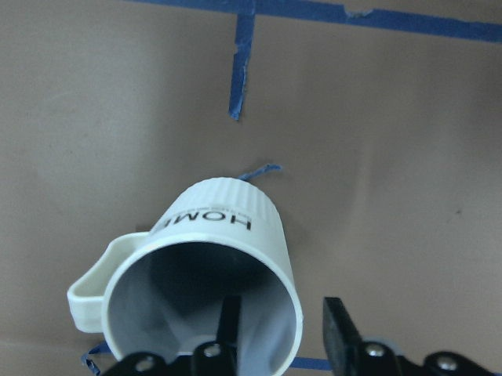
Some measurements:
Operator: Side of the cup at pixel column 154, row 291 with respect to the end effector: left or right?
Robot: For the cup at pixel column 154, row 291, it's left.
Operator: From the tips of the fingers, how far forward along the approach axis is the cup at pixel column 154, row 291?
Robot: The cup at pixel column 154, row 291 is 3.6 centimeters ahead.
